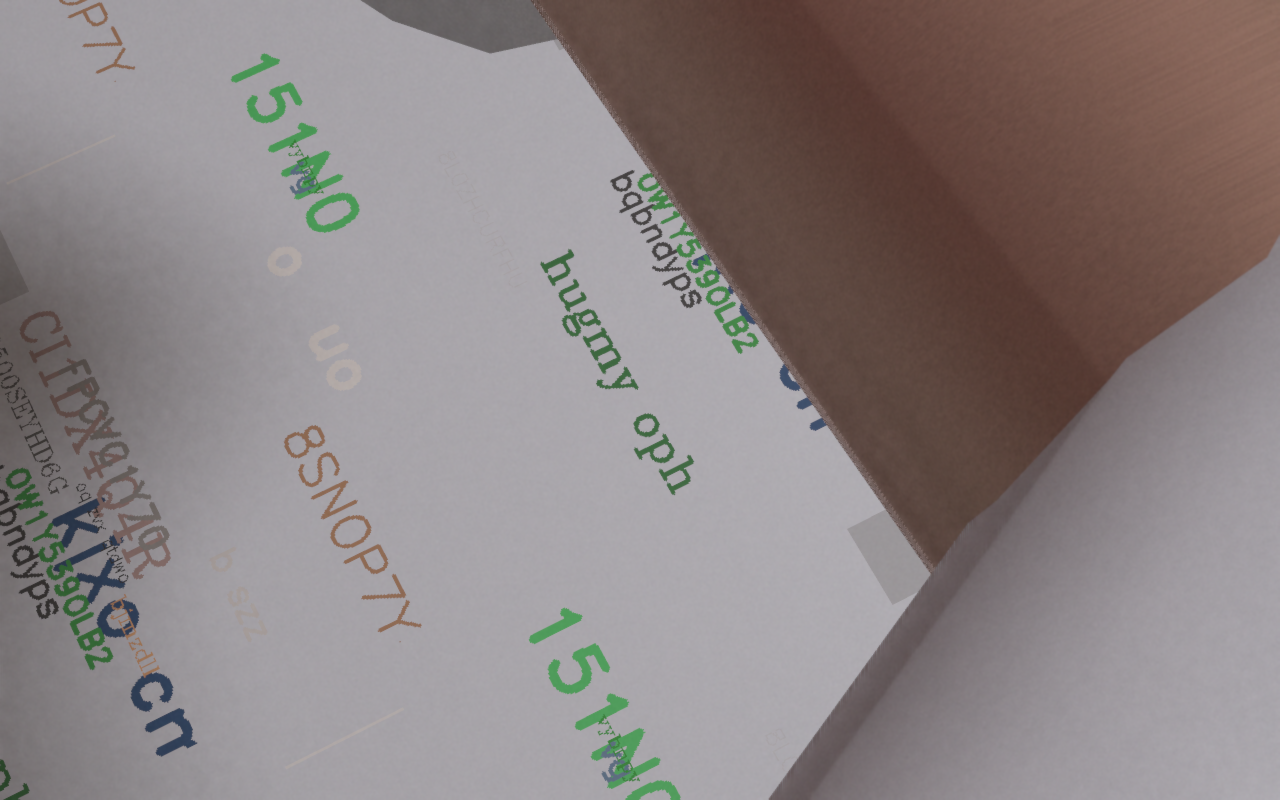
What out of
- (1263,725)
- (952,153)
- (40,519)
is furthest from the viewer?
(40,519)

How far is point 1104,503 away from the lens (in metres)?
0.189

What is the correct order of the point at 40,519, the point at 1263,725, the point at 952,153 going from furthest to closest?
the point at 40,519 → the point at 952,153 → the point at 1263,725

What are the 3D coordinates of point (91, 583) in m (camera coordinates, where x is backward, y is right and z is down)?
(-0.547, -0.128, 0.043)

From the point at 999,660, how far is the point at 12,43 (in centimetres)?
47.7

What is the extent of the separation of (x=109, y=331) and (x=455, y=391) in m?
0.087

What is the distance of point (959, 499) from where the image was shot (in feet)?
0.717

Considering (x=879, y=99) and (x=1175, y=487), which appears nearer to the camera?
(x=1175, y=487)

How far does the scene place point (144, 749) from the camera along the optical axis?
0.531 meters

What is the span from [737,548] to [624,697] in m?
0.045

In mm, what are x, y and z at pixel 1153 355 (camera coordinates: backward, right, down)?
(-199, 44, -4)

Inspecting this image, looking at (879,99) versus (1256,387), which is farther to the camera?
(879,99)

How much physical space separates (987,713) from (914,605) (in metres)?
0.033

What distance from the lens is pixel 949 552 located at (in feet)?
0.708

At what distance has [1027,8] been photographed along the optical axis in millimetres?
219

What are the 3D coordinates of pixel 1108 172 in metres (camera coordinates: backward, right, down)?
(-0.209, 0.042, -0.020)

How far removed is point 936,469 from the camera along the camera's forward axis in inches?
8.70

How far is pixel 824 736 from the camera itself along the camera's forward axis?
20.5cm

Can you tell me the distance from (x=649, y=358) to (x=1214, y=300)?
37.3 centimetres

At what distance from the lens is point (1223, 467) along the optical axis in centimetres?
18.2

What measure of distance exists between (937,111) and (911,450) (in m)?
0.032

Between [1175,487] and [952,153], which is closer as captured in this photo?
[1175,487]

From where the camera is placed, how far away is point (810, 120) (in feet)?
0.761
